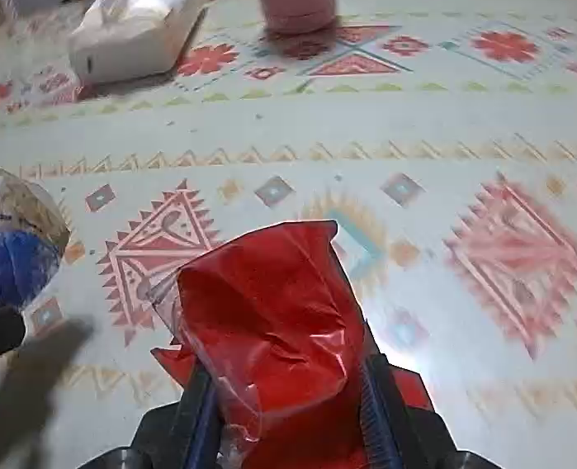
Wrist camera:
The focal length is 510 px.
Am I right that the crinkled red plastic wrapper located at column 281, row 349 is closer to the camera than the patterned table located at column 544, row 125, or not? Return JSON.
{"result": true}

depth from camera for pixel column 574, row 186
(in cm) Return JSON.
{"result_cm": 25.5}

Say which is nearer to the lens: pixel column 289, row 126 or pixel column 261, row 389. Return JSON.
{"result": "pixel column 261, row 389"}

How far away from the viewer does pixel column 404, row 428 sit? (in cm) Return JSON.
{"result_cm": 8.3}

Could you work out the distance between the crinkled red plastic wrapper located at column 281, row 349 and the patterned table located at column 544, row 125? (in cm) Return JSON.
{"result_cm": 26.4}

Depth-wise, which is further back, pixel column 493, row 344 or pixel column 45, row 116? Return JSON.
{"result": "pixel column 45, row 116"}

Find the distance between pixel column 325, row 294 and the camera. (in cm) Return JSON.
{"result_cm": 11.6}

